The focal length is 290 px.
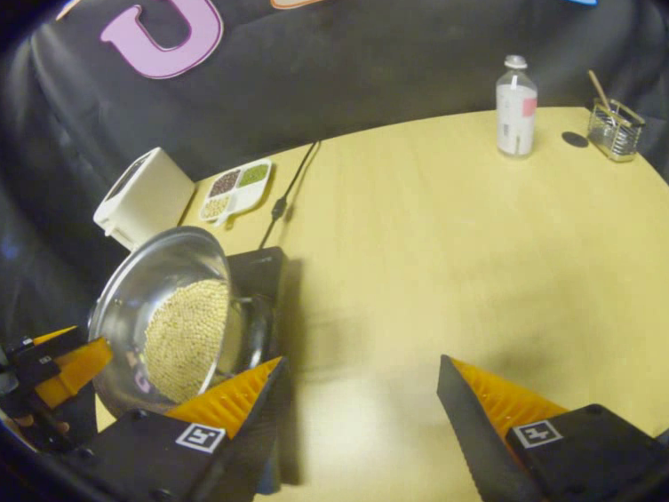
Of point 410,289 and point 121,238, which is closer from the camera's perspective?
point 410,289

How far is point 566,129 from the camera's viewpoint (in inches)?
14.66

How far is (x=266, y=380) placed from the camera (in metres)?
0.120

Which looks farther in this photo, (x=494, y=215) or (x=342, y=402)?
(x=494, y=215)

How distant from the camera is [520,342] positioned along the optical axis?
233mm

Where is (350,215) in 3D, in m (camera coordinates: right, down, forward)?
(0.023, -0.060, 0.418)

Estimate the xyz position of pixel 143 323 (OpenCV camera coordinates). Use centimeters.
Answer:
(-26.8, 11.2, 32.0)

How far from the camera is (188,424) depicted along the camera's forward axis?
0.070 meters

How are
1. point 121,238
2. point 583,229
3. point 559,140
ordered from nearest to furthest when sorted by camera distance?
1. point 583,229
2. point 559,140
3. point 121,238

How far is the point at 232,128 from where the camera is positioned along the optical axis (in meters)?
0.523

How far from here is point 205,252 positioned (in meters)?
0.313

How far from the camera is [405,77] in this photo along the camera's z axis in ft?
1.397

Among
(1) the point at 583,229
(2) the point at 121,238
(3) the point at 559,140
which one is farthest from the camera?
(2) the point at 121,238

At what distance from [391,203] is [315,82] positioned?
0.306 m

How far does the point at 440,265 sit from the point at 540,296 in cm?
12.8

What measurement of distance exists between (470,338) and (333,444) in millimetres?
197

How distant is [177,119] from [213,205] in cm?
22.9

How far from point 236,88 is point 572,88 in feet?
2.332

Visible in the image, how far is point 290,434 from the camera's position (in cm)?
26.1

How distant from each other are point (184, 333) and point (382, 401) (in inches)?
9.74

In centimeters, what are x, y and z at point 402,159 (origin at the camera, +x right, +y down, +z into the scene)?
(11.4, -17.9, 45.6)

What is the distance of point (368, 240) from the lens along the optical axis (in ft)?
1.245
